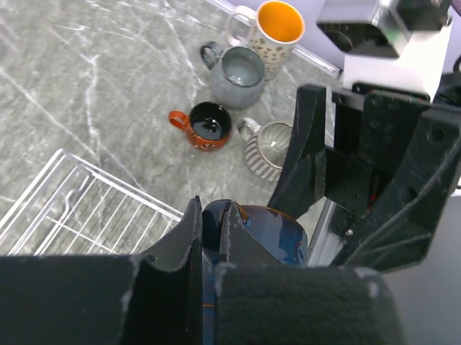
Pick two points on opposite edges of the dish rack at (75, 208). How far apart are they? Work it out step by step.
Physical span ≈ 21.9 cm
Edges: (16, 202), (161, 202)
Span in the image = 161 - 16 = 145 px
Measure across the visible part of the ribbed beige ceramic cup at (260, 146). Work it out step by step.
Physical span ≈ 9.1 cm
Edges: (255, 174), (265, 124)
Span in the image = √((265 - 255)² + (174 - 124)²) = 51 px
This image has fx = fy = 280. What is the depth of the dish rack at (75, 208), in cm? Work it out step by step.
Depth = focal length · physical span / span in the image = 280 · 21.9 / 145 = 42.3 cm
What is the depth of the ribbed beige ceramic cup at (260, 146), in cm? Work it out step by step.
Depth = focal length · physical span / span in the image = 280 · 9.1 / 51 = 50.0 cm
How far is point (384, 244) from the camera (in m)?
0.167
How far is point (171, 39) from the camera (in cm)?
55.5
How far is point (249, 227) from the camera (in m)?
0.157
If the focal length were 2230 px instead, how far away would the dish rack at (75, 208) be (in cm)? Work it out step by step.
Depth = focal length · physical span / span in the image = 2230 · 21.9 / 145 = 336.8 cm
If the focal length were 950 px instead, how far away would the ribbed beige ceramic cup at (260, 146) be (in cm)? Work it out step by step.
Depth = focal length · physical span / span in the image = 950 · 9.1 / 51 = 169.5 cm
